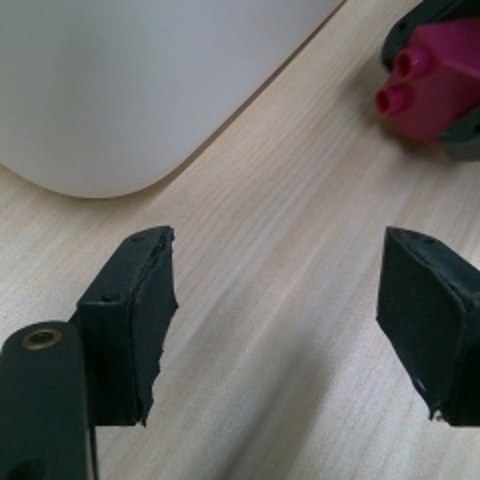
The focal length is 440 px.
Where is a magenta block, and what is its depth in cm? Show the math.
Pixel: (459, 63)
Opposite edges: (414, 33), (470, 108)
Apparent size = sqrt((470 - 414)^2 + (108 - 33)^2) = 94 px
Actual size ≈ 3.0 cm
Distance = focal length * actual size / apparent size = 440 * 3.0 / 94 = 14.0 cm
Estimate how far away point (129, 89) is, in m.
0.093
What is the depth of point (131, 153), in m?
0.111
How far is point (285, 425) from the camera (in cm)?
11.4
